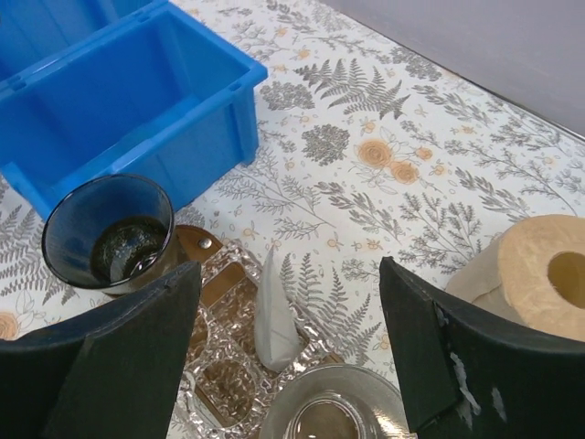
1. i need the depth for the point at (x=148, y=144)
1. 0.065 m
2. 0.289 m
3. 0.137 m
2
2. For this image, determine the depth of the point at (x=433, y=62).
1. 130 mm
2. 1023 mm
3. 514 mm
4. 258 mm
3
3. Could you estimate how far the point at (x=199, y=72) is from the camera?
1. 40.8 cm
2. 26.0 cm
1
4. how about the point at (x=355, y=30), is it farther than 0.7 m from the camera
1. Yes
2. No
2
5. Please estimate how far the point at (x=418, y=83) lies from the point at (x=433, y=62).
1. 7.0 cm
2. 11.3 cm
1
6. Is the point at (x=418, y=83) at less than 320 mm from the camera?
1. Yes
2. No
2
